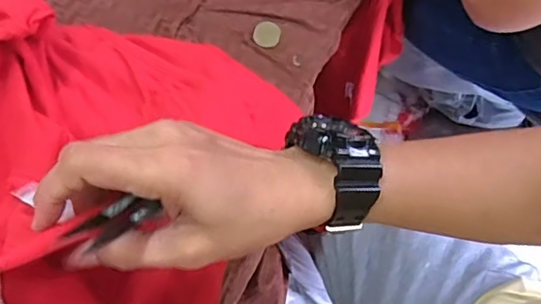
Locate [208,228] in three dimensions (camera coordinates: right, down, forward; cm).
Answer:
(-3.1, 3.8, 27.4)

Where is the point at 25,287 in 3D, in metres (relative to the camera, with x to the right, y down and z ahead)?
(-0.130, 0.072, 0.290)

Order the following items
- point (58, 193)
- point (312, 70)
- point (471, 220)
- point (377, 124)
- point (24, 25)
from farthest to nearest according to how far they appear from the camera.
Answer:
point (377, 124), point (312, 70), point (24, 25), point (471, 220), point (58, 193)

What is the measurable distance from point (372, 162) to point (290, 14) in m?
0.298

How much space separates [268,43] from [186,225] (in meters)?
0.305

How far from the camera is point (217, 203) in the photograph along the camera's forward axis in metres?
0.269

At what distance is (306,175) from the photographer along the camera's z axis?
0.299 metres

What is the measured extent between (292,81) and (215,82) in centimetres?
8.4

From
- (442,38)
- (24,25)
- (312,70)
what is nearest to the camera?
(24,25)

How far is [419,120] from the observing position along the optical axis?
4.087 ft

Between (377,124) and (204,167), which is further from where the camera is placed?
(377,124)

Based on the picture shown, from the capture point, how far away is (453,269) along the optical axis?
0.533 m

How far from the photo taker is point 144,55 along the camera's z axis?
0.502 meters

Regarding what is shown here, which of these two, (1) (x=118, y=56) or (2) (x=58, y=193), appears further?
(1) (x=118, y=56)

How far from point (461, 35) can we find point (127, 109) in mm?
464

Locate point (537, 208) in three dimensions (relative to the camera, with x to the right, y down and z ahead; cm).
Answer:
(17.0, 3.6, 35.0)

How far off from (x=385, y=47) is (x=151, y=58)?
430 mm

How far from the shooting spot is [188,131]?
0.280 meters

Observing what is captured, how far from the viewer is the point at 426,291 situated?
525 mm

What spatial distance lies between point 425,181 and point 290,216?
0.089 meters

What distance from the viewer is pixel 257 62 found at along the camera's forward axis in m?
0.532

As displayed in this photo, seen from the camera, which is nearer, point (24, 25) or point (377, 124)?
point (24, 25)

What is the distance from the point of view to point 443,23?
74.4cm
